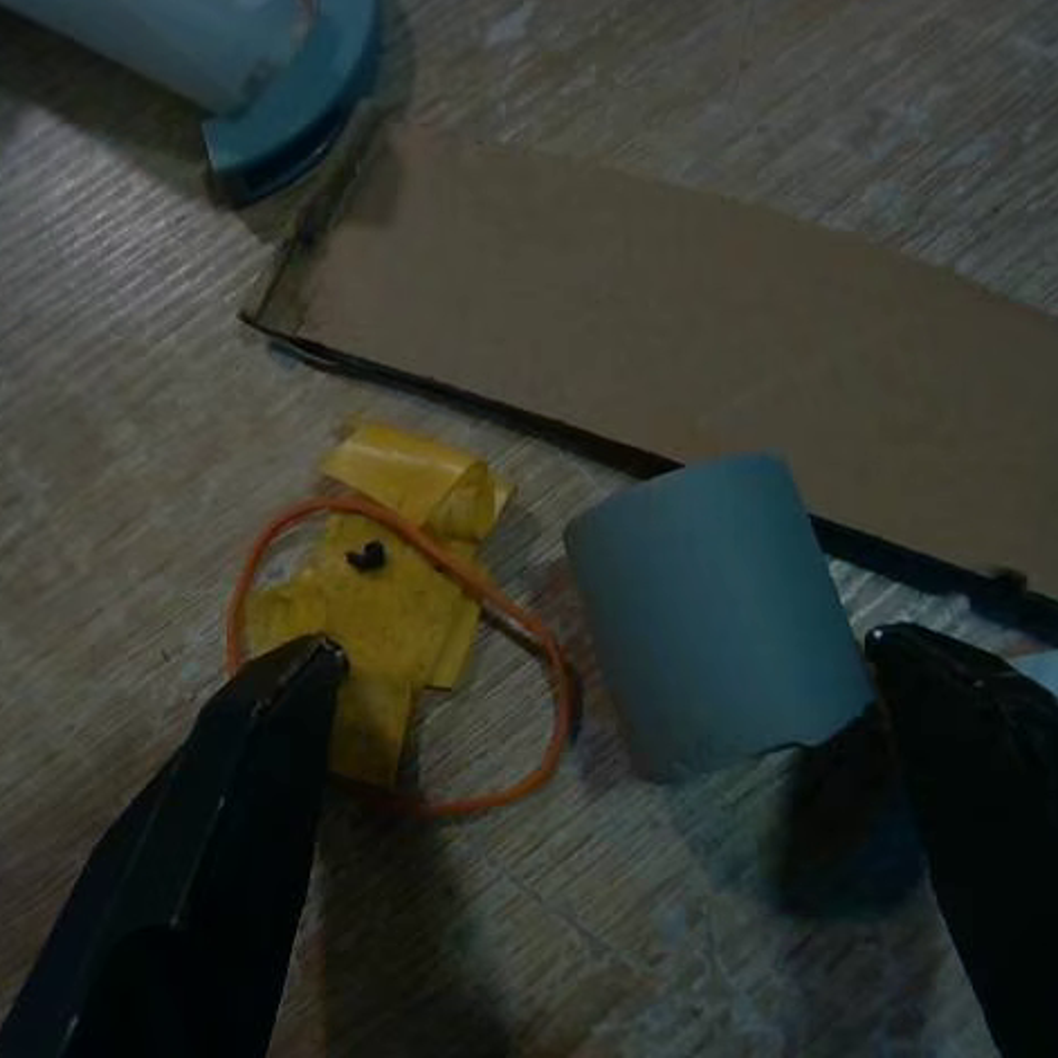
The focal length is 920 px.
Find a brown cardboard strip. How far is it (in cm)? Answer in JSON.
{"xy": [987, 434], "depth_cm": 12.5}
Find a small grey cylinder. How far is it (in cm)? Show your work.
Location: (726, 654)
Opposite edges: (661, 476), (763, 750)
Apparent span = √((763 - 661)² + (750 - 476)²) = 292 px
Actual span ≈ 3.2 cm
Distance = focal length × actual span / apparent span = 920 × 3.2 / 292 = 10.1 cm
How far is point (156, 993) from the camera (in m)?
0.065
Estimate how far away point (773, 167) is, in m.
0.142
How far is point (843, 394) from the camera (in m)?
0.128
